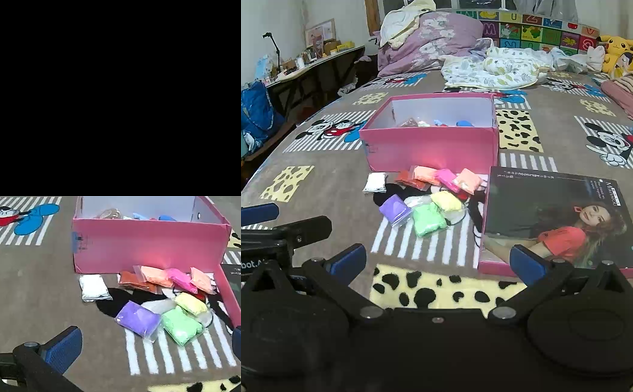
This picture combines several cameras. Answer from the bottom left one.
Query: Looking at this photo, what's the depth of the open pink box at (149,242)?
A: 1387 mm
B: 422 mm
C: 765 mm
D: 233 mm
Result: B
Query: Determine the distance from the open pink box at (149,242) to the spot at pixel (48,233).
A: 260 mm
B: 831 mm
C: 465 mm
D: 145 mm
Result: A
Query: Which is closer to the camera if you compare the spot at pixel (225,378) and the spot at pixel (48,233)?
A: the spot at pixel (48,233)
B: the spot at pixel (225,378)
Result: B
